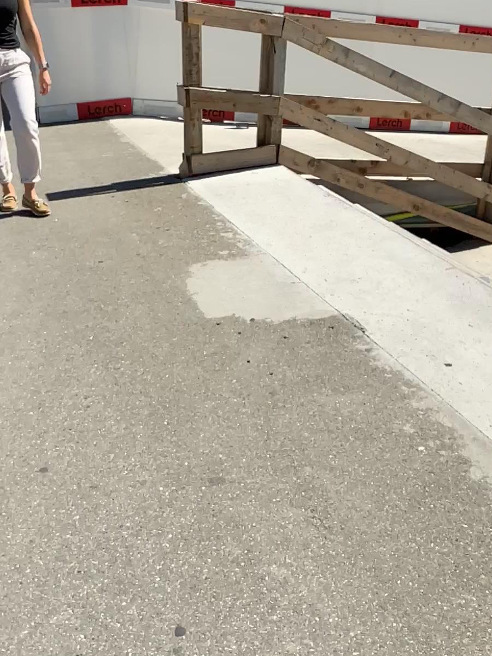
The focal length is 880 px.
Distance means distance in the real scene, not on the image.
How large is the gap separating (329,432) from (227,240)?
73.6 inches

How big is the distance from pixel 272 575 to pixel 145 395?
3.24 feet

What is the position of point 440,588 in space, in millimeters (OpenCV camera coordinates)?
(439, 584, 2012)

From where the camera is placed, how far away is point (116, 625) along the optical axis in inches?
77.6

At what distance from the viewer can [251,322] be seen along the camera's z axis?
3.42 m

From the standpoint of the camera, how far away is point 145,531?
7.43 ft

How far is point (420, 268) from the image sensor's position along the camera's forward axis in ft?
12.6

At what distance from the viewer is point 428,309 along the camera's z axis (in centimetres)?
343

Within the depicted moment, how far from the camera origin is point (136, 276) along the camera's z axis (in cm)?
393

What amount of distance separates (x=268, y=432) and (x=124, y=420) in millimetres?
458

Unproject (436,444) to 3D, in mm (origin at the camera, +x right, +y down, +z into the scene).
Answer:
(552, 338, 2549)

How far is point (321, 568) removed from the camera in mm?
2095

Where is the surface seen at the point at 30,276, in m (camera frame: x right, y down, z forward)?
(-0.97, -0.23, 3.99)

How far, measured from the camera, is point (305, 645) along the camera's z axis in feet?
6.16

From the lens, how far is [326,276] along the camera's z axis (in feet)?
12.5
